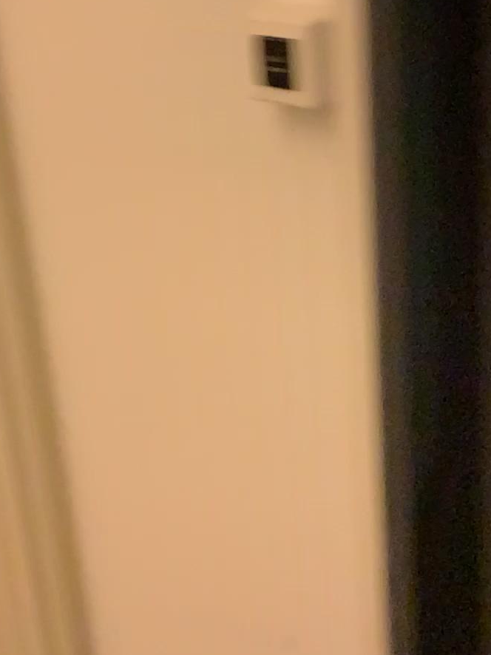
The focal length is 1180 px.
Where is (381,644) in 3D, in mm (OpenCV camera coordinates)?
(133, 308, 1190)

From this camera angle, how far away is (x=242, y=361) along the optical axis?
3.76 ft

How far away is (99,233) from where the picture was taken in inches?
48.0

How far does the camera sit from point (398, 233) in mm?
976

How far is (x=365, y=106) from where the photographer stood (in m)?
0.94

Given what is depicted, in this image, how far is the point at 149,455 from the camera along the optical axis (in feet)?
4.38

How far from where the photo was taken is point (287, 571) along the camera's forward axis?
124 cm

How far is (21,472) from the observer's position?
147cm

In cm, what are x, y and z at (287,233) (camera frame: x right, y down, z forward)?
(4, -8, 104)

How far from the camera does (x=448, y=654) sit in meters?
1.25

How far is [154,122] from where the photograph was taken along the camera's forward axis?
110 cm
